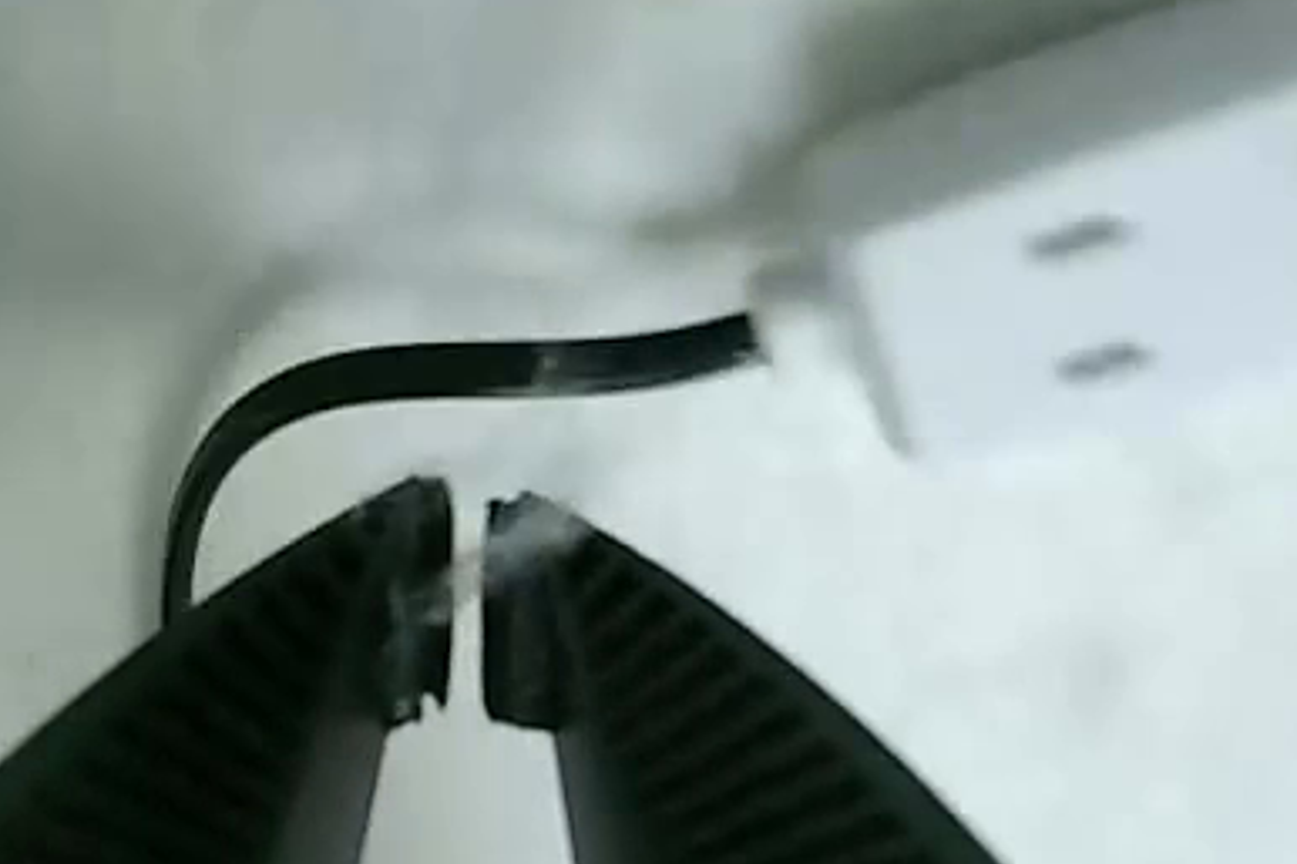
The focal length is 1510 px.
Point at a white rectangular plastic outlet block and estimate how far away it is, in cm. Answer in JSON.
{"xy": [1154, 247], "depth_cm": 12.4}
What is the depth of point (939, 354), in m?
0.13
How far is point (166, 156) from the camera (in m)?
0.14
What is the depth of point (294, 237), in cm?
14.1
